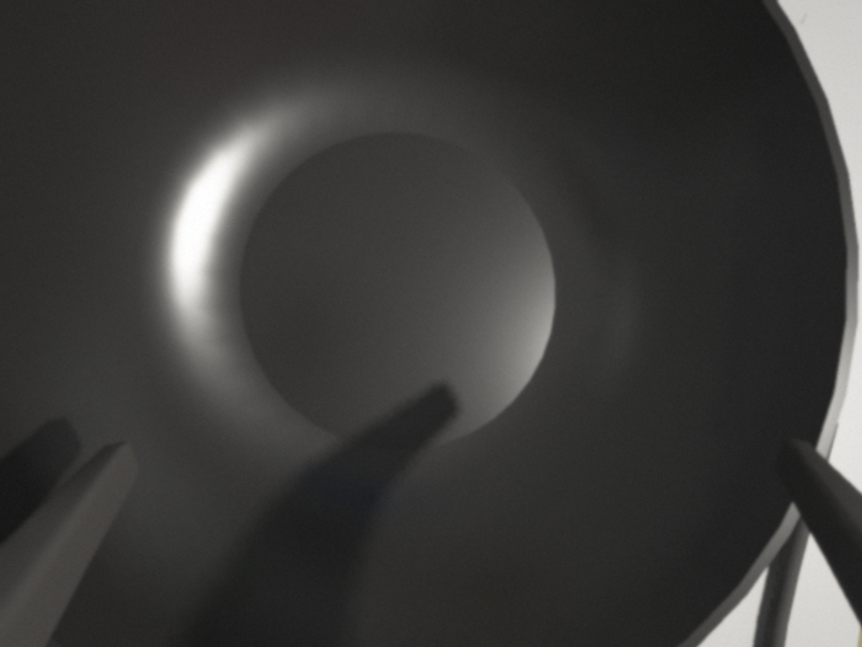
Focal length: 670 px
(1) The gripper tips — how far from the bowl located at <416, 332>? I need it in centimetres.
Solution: 6.0 centimetres.
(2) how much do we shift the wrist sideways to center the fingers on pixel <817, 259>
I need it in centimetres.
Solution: Right by 7.9 centimetres.
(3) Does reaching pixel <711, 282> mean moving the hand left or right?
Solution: Right.
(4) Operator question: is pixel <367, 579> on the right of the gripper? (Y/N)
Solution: N.
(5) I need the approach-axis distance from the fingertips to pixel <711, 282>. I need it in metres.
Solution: 0.061 metres.
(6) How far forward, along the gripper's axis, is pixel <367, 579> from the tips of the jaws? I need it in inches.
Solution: 0.6 inches.
